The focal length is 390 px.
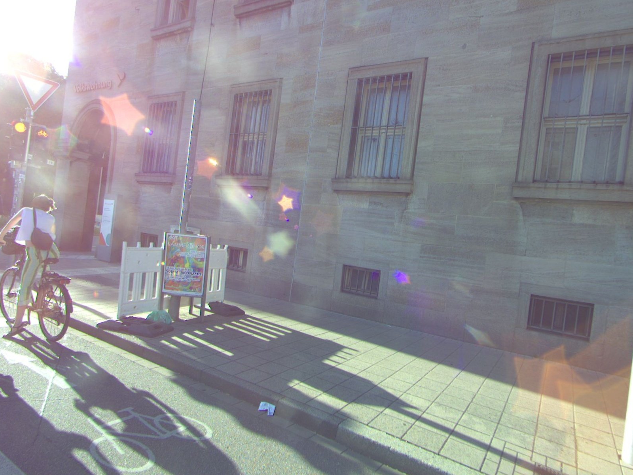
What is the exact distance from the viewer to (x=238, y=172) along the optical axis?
992 centimetres

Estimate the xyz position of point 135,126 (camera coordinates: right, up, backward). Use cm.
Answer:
(-541, 320, -1188)

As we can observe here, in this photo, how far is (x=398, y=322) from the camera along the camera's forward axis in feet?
23.0

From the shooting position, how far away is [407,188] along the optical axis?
7.05m

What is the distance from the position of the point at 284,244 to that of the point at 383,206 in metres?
2.41

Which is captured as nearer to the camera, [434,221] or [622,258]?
[622,258]

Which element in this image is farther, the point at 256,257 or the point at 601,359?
the point at 256,257

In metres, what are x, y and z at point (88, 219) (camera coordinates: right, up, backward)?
(-8.44, 0.65, -14.72)

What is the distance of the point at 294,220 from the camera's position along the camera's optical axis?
334 inches

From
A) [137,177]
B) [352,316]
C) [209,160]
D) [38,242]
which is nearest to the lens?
[38,242]

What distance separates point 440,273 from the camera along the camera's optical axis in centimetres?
673

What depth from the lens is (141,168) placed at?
37.8ft

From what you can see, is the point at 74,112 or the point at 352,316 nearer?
the point at 352,316

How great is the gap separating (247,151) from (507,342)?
672cm

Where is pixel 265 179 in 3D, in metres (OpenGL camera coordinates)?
(-1.14, 1.26, -8.84)

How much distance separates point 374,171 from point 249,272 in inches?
142

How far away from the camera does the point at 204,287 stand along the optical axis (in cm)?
584

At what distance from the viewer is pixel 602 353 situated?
17.7ft

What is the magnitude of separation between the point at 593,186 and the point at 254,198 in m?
6.54

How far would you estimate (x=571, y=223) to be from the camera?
574 cm

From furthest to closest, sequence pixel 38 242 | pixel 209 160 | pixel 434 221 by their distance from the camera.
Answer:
pixel 209 160
pixel 434 221
pixel 38 242

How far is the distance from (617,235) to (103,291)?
892 centimetres

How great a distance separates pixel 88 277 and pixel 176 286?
4.82 m
